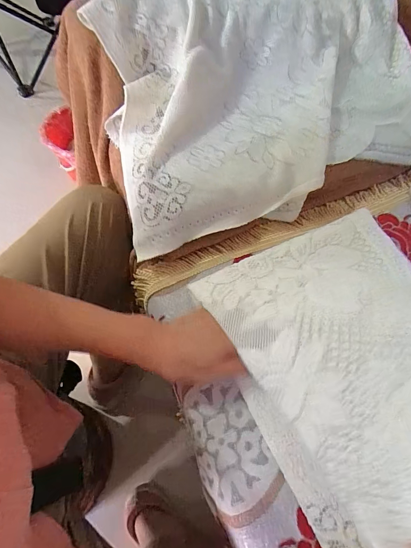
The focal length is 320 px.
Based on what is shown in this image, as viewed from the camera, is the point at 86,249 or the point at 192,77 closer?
the point at 192,77

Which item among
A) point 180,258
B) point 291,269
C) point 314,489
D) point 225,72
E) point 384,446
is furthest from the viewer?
point 225,72

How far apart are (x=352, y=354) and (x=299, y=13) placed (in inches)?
24.22

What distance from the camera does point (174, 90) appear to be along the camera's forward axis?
505 mm

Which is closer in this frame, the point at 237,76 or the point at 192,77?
the point at 192,77

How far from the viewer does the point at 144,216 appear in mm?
452

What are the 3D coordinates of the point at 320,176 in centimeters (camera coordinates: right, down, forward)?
(17.4, -14.7, 47.0)

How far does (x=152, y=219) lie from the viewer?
1.470ft

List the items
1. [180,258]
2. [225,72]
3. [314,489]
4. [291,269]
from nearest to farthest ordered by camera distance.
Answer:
1. [314,489]
2. [291,269]
3. [180,258]
4. [225,72]

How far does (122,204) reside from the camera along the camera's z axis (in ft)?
1.671

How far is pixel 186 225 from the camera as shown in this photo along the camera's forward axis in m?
0.452

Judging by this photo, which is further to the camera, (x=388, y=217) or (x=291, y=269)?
(x=388, y=217)

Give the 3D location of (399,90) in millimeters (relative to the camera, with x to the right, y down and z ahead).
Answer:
(371, -351, 587)

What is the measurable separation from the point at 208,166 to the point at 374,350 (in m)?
0.330

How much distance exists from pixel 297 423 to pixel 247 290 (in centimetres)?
16.4

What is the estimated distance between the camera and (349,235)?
47.4cm

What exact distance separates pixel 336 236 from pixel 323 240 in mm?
25

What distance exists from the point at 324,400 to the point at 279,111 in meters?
0.455

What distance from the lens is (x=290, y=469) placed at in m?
0.340

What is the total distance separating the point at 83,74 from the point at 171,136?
0.671ft

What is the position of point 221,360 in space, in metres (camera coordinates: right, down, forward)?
(0.018, 0.093, 0.343)

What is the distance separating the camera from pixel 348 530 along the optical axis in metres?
0.319

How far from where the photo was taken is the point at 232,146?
0.496m
